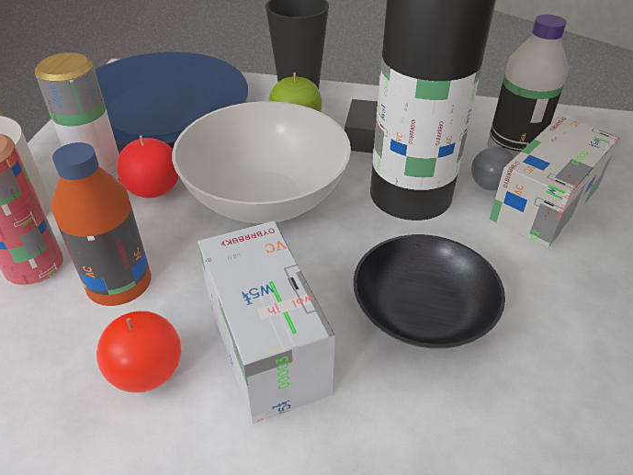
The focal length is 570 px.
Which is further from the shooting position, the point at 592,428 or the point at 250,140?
the point at 250,140

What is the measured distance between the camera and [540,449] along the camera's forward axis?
40.6cm

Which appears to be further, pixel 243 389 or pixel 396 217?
pixel 396 217

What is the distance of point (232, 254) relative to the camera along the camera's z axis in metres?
0.438

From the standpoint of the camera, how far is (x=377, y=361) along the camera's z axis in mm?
460

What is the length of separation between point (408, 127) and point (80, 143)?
275mm

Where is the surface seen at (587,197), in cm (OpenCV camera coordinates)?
(28.3, -4.1, 59.7)

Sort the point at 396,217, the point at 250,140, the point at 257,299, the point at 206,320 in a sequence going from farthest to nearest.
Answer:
1. the point at 250,140
2. the point at 396,217
3. the point at 206,320
4. the point at 257,299

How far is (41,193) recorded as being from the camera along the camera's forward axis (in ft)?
1.889

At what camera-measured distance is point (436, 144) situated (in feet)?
1.709

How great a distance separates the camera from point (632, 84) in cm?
241.7

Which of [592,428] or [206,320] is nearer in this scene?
[592,428]

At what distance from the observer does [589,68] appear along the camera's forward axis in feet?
8.259

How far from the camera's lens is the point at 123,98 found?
75.0 centimetres

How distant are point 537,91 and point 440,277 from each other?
0.234m

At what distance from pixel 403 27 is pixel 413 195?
165 millimetres

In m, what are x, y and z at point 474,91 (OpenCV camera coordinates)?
(0.139, -0.129, 0.507)

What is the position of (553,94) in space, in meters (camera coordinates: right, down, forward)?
(0.248, -0.150, 0.600)

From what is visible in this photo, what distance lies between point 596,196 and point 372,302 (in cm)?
29.8

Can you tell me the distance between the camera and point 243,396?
0.427 meters

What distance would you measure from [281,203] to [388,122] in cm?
12.4

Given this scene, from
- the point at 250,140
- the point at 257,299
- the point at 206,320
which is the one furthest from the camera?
the point at 250,140

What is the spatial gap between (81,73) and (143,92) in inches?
9.07
